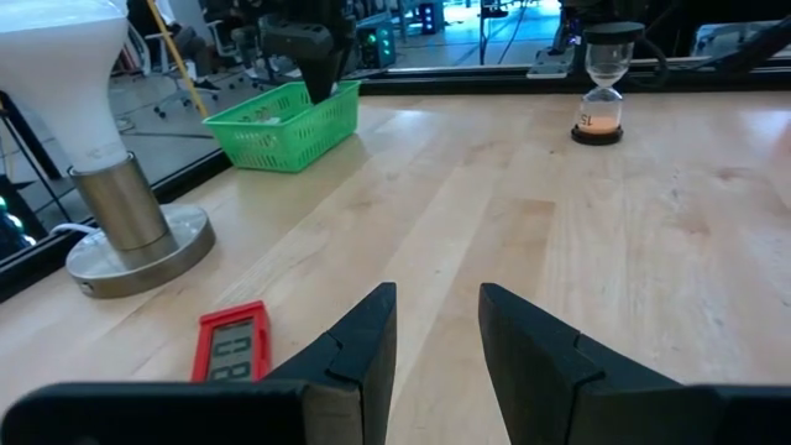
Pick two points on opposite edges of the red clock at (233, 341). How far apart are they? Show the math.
Actual size: about 3.6 cm
Edge pixels: (198, 341), (268, 341)
Size in the image = 268 - 198 = 70 px
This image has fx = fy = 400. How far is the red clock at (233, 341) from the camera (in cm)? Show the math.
Depth = focal length * actual size / size in the image = 400 * 3.6 / 70 = 20.6 cm
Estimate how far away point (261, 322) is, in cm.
21.4
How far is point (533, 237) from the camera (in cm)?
26.6
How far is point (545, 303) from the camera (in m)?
0.215
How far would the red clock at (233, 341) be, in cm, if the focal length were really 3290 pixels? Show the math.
Depth = focal length * actual size / size in the image = 3290 * 3.6 / 70 = 169.2 cm
